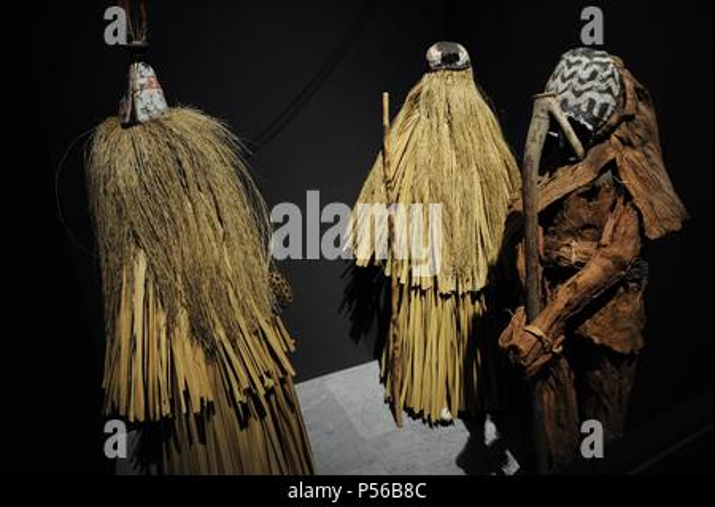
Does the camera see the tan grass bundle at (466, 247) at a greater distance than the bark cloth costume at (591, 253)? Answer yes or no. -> Yes
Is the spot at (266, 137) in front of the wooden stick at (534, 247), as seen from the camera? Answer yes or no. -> No
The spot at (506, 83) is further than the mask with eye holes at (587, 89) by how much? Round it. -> About 4 ft
